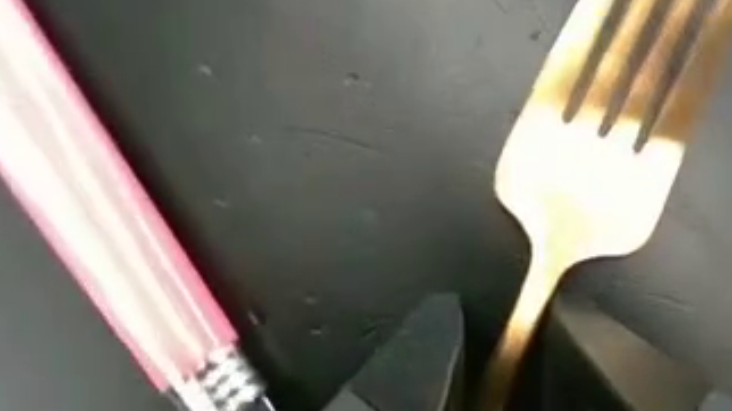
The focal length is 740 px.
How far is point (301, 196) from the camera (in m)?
0.11
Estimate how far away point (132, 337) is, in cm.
10.5
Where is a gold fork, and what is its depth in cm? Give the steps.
Pixel: (592, 157)
Opposite edges: (500, 159), (650, 230)
Span in the image = √((650 − 500)² + (230 − 159)²) = 166 px
Actual span ≈ 2.4 cm
Depth = focal length × actual span / span in the image = 740 × 2.4 / 166 = 10.7 cm
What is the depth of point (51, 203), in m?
0.11
